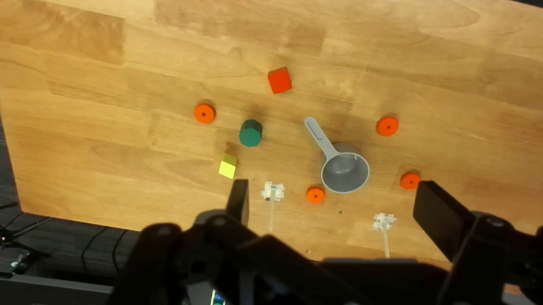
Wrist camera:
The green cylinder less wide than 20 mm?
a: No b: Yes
a: No
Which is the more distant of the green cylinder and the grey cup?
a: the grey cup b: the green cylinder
a: the grey cup
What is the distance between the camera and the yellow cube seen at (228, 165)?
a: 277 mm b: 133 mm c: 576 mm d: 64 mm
c: 576 mm
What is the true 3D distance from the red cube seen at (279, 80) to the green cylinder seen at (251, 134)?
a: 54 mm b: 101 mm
b: 101 mm
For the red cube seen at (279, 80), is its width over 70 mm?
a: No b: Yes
a: No
